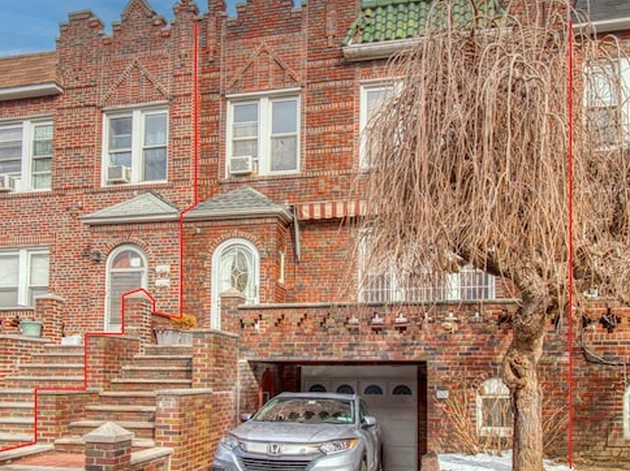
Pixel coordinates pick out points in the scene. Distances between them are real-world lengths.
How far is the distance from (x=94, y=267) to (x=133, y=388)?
15.9 ft

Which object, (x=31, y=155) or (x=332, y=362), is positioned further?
(x=31, y=155)

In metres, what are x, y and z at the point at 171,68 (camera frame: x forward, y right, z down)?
(18.07, -3.06, -3.56)

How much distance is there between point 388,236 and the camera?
8.76 meters

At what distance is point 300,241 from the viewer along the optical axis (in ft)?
54.9

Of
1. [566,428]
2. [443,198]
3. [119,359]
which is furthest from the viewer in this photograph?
[119,359]

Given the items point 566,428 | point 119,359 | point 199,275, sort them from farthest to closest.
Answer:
point 199,275 → point 119,359 → point 566,428

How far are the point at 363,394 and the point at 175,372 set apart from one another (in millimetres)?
4208

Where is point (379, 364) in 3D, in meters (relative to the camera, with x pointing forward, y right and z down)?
(14.51, 1.08, 2.17)

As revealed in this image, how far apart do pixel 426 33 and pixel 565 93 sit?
4.96 ft

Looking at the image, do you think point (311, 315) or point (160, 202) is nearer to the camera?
point (311, 315)

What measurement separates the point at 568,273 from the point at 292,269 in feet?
28.5

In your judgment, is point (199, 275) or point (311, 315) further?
point (199, 275)

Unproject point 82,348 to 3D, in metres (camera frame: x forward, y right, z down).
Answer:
(14.00, -3.82, 1.85)

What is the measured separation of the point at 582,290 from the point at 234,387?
552 centimetres

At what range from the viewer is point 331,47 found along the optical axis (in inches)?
673

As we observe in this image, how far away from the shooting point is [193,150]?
695 inches

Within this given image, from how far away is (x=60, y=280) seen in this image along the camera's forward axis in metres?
18.0

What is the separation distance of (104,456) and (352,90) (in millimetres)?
9756

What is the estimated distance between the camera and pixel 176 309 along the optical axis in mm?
16624

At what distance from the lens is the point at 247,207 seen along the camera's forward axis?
16137 millimetres

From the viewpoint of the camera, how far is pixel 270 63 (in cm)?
1748

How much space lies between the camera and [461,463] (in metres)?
10.1
